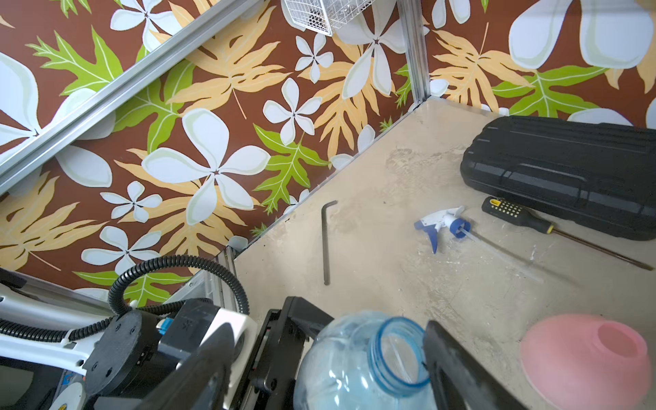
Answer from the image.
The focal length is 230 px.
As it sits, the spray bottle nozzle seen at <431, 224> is 2.9 cm tall.
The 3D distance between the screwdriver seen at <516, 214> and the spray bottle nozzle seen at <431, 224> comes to 12.5 cm.
